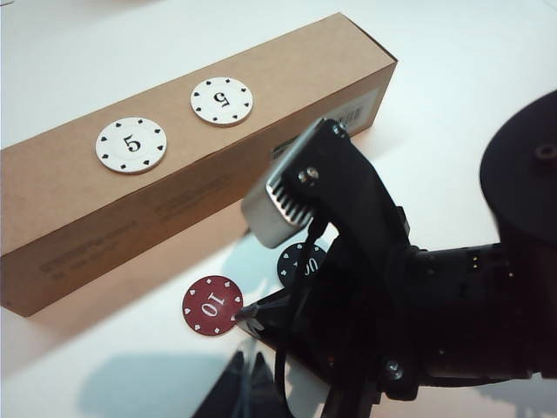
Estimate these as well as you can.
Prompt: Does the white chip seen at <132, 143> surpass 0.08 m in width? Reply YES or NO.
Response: NO

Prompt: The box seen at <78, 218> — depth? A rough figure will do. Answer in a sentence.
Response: The box seen at <78, 218> is at a depth of 0.21 m.

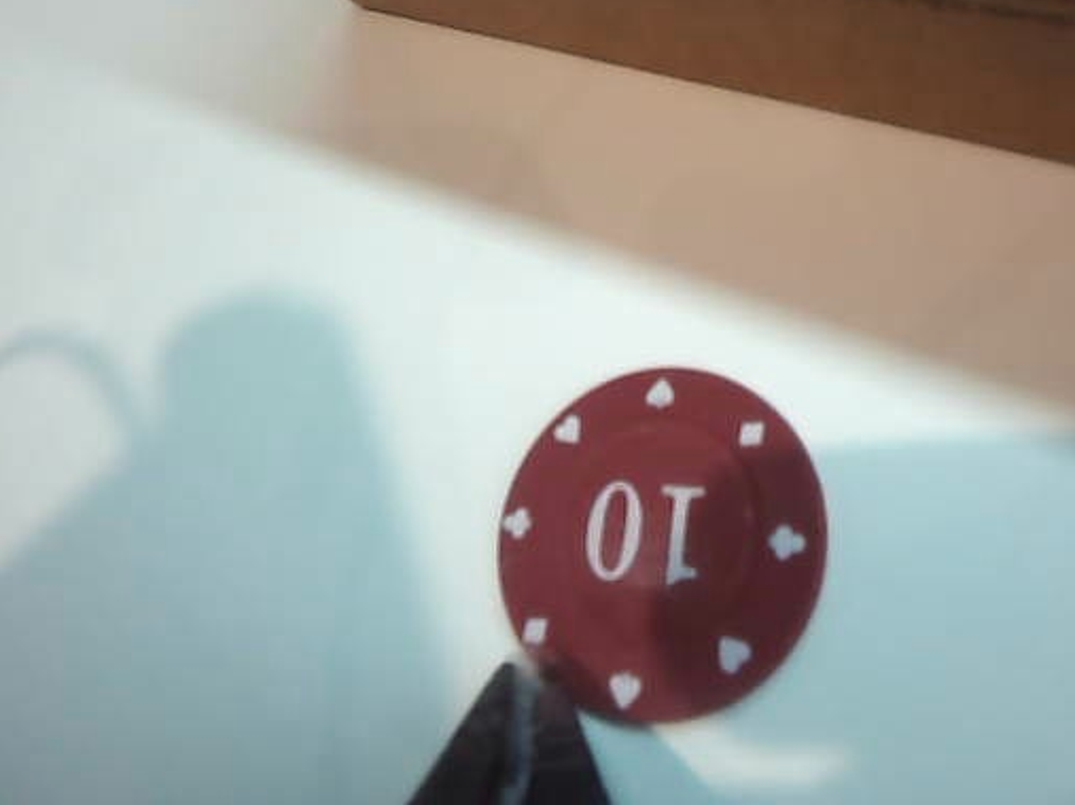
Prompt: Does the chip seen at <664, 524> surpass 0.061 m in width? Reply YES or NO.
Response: NO

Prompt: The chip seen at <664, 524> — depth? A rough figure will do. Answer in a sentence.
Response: The chip seen at <664, 524> is at a depth of 0.11 m.

